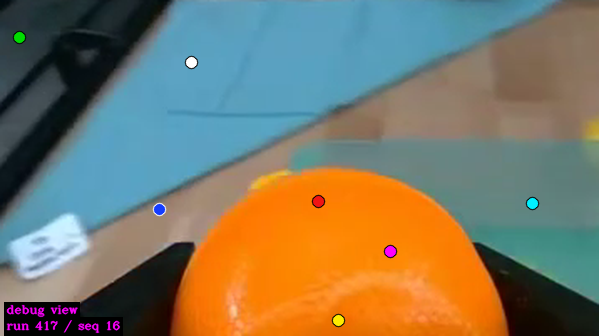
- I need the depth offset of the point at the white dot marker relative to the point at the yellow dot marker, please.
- Roughly 19.4 in farther from the camera.
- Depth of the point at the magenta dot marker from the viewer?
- Approximately 3.0 in.
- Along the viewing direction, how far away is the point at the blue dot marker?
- Roughly 16.1 in from the viewpoint.
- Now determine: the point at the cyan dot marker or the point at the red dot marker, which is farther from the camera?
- I think the point at the cyan dot marker.
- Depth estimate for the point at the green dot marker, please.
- The camera is 99.9 in from the point at the green dot marker.
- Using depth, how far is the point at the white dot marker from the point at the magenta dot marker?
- Around 20.4 in.
